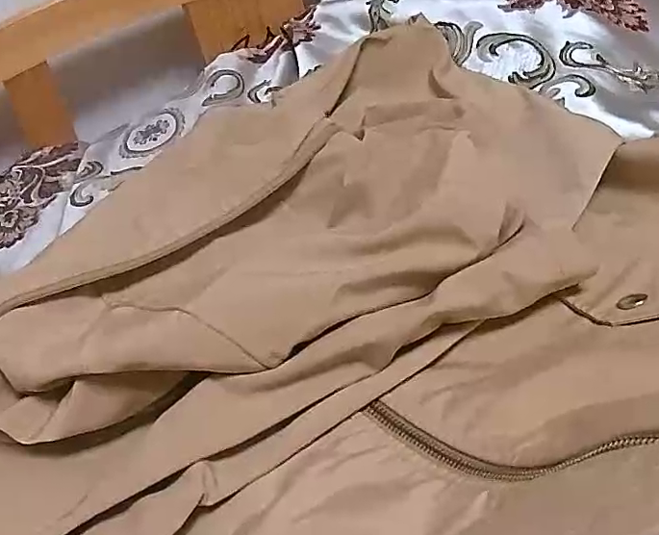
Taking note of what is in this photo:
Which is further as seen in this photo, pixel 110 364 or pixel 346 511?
pixel 110 364

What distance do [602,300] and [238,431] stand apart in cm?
18.3

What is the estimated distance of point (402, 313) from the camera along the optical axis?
32.0 centimetres

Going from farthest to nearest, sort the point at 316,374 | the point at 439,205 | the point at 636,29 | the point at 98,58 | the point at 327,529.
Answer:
1. the point at 98,58
2. the point at 636,29
3. the point at 439,205
4. the point at 316,374
5. the point at 327,529

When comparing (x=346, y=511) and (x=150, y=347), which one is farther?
(x=150, y=347)

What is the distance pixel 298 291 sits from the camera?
1.053ft

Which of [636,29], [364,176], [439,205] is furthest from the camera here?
[636,29]

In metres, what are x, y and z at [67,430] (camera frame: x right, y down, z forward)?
(-0.125, 0.072, 0.317)

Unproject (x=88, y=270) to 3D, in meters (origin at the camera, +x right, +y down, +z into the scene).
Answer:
(-0.130, -0.003, 0.377)

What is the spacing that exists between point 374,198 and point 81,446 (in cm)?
20.2

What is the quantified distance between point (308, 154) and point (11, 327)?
197mm

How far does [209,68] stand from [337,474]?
0.505 meters

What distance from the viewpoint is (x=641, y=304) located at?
31.9cm

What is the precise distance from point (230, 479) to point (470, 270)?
146 mm

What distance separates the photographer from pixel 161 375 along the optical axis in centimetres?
31.7

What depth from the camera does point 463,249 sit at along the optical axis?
34.1cm

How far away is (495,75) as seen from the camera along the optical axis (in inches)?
20.50

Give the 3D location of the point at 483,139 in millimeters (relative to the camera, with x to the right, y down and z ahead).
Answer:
(100, -89, 469)

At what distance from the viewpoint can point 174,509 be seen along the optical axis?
0.882ft

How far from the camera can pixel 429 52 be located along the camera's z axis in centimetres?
52.4

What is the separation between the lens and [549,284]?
0.332 meters

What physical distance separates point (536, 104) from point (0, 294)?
13.94 inches

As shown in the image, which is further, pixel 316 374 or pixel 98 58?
pixel 98 58
